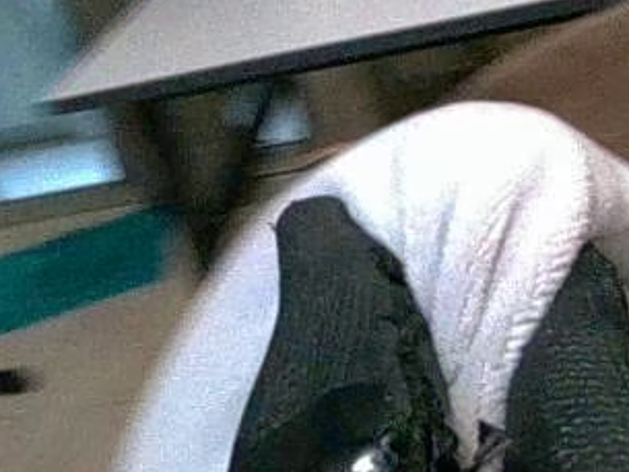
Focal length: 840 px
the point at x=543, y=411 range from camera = 6 cm
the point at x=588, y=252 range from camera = 8 cm
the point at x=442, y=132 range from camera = 9 cm
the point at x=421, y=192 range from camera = 8 cm
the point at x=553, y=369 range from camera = 6 cm
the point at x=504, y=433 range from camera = 7 cm
